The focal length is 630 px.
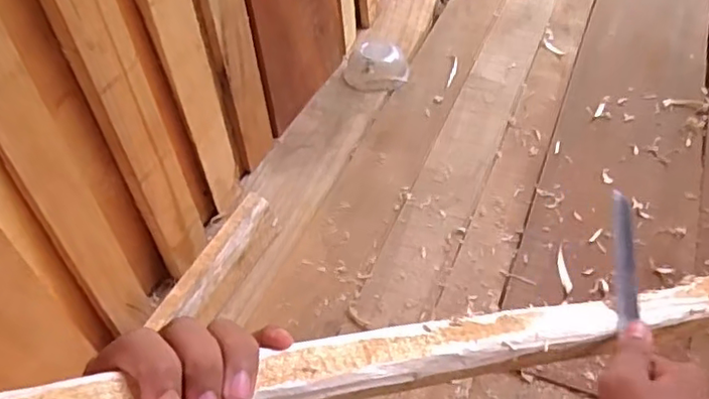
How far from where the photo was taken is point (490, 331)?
0.379 m

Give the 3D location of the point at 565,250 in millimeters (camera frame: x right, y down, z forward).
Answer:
(246, 59, 724)

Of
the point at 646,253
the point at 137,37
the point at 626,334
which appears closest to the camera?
the point at 626,334

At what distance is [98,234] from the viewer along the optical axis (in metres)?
0.605

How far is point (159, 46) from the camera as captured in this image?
0.620 m

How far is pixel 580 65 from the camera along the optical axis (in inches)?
38.17

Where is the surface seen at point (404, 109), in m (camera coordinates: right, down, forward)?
(0.073, -0.131, 0.915)

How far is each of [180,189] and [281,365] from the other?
1.344 feet

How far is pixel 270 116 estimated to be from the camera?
2.822 feet

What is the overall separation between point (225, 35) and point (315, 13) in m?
0.209

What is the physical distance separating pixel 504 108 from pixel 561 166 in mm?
137

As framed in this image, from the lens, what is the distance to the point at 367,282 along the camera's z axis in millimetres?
724

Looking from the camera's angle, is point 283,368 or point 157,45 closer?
point 283,368

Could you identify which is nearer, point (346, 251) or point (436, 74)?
point (346, 251)

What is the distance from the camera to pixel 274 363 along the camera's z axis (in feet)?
1.038

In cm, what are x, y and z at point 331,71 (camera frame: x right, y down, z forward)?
(-3.4, -19.8, 98.1)

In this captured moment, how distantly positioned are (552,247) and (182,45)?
0.461 m

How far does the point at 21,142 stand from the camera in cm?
48.7

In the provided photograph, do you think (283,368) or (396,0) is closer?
(283,368)

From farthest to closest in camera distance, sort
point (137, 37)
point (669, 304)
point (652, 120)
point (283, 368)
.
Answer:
point (652, 120), point (137, 37), point (669, 304), point (283, 368)

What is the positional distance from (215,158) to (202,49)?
0.135m

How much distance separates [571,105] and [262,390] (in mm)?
734

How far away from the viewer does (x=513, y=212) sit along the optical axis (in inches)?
30.60
